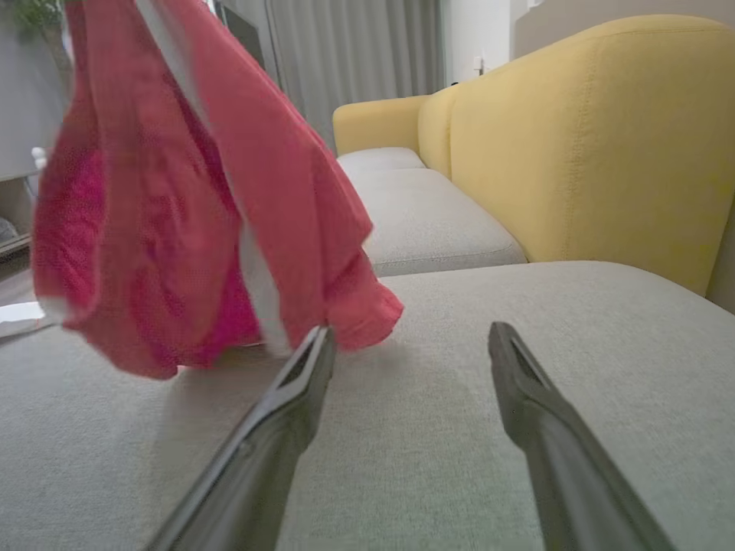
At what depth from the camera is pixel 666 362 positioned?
0.873ft

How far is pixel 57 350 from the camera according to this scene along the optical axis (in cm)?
41.2

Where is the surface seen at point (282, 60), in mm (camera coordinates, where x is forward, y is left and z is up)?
(3446, 722, 1836)

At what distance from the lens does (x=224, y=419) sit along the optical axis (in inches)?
10.58

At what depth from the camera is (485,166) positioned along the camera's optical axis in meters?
1.02

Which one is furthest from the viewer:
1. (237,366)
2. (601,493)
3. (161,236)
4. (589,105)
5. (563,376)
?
(589,105)

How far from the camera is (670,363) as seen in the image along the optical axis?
0.866 feet

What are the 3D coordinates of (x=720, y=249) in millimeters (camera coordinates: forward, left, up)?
(604, -626, 50)

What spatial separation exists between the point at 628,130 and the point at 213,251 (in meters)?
0.59

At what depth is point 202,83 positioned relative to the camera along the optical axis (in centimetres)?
19.1

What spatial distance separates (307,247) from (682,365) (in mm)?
294

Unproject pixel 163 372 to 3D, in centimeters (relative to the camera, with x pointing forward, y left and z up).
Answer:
(26.1, 13.6, -6.5)

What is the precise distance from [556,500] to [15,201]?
315.5 cm

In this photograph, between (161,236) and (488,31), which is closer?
(161,236)

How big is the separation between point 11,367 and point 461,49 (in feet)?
9.74

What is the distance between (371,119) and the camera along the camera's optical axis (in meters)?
2.77

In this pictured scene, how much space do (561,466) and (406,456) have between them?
0.18m

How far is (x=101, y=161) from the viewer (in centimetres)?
19.8

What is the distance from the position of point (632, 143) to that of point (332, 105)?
3367 millimetres

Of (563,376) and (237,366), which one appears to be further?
(237,366)

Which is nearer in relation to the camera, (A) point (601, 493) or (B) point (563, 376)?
(A) point (601, 493)

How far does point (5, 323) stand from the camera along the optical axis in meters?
0.47

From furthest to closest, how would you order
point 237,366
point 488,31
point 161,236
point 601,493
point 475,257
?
point 488,31 > point 475,257 > point 237,366 > point 161,236 > point 601,493
